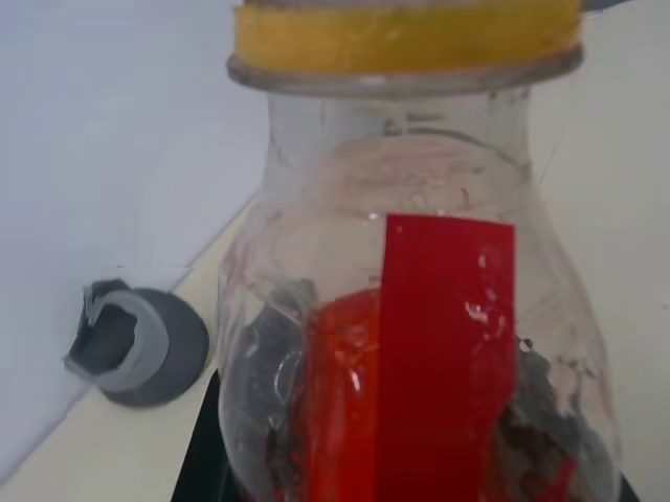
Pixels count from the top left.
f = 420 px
Camera-wise, the point at column 364, row 473 or the point at column 44, row 448, which is closer?
A: the point at column 44, row 448 B: the point at column 364, row 473
-> B
From the camera's point of view, which is nearer: the point at column 49, row 426 or the point at column 341, row 454?
A: the point at column 49, row 426 B: the point at column 341, row 454
-> B
Say the depth of the point at column 208, row 462.
A: 4.6 centimetres B: 9.1 centimetres C: 6.5 centimetres D: 12.9 centimetres
-> C
I want to know how far the point at column 349, row 460 is from the camera.
A: 19.6 centimetres B: 10.7 centimetres C: 36.2 centimetres D: 5.8 centimetres
-> D
Next, the distance between the point at column 341, row 454 and the point at column 208, row 462.
A: 4.1 centimetres B: 2.2 centimetres
-> B
Could you work out the distance between the point at column 44, row 448 and the point at column 49, row 426?
A: 1.3 centimetres B: 6.8 centimetres C: 2.3 centimetres D: 3.9 centimetres
-> D
